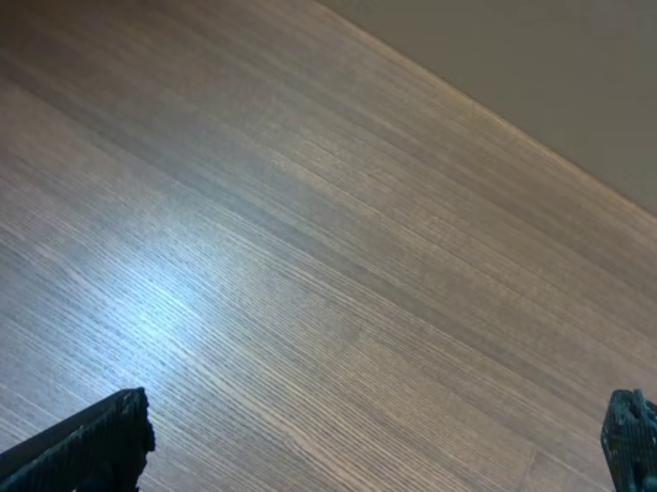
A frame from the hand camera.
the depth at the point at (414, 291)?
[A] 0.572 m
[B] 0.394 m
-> [B]
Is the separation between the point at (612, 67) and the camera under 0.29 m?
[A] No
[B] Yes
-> [A]
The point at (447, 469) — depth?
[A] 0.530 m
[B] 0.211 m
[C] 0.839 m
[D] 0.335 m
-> [D]
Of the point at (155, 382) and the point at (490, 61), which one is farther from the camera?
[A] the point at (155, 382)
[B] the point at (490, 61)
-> [B]
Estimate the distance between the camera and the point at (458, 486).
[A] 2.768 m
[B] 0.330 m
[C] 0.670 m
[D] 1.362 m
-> [B]
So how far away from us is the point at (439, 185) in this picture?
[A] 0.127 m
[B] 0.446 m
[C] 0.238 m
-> [B]
